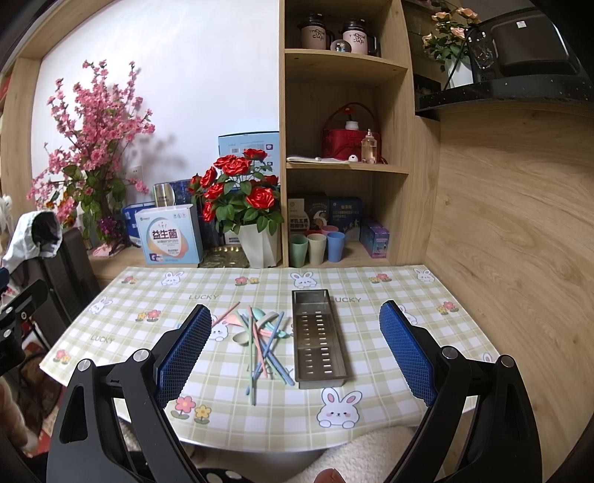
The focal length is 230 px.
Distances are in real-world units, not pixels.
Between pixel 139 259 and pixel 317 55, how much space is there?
1119 millimetres

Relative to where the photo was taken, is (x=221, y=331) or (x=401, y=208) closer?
(x=221, y=331)

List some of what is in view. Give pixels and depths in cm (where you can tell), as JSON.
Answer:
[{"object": "perforated steel tray", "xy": [317, 336], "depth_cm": 50.2}, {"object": "wood-panel wall", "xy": [501, 222]}]

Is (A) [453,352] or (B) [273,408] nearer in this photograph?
(A) [453,352]

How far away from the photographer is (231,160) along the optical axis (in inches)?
26.42

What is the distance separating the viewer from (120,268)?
2.772ft

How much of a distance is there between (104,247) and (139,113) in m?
0.775

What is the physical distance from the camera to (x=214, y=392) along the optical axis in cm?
35.2

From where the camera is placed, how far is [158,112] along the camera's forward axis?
87.6cm

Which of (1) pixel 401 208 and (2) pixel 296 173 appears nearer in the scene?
(1) pixel 401 208

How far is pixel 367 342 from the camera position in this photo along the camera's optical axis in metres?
0.472

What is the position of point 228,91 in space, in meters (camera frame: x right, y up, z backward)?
(-0.300, 0.721, -0.860)

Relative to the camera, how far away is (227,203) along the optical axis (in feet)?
2.227

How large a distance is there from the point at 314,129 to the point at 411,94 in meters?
0.456

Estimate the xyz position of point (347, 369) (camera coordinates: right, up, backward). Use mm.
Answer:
(110, -248, -407)

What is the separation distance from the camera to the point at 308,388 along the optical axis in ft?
1.207

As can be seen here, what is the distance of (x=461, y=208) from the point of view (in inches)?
22.35

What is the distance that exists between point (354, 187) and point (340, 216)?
160 mm
